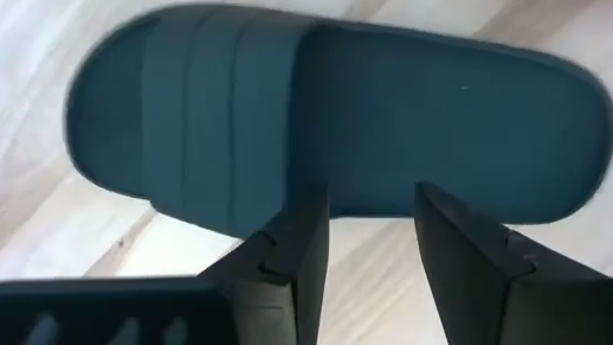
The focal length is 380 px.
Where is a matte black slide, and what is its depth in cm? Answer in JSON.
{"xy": [239, 103], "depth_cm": 13.2}
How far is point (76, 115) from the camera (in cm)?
17.4
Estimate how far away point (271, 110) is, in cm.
12.9
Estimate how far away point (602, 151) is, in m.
0.152
